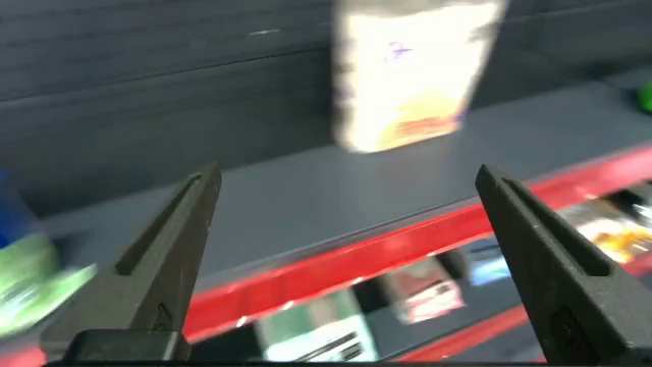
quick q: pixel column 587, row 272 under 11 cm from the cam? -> yes
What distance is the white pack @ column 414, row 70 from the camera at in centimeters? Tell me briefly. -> Close to 32.8 cm.
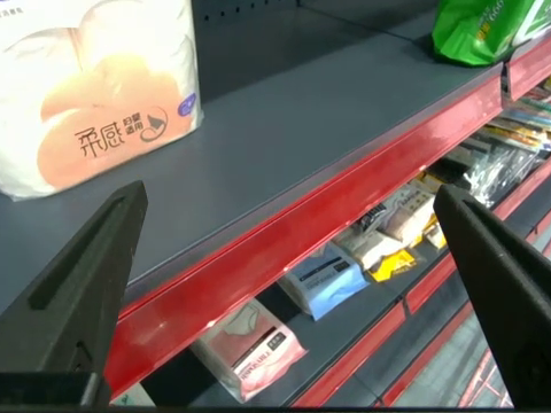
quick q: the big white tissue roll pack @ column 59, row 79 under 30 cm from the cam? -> yes
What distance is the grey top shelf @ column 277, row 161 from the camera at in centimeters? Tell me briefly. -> Close to 27.4 cm.
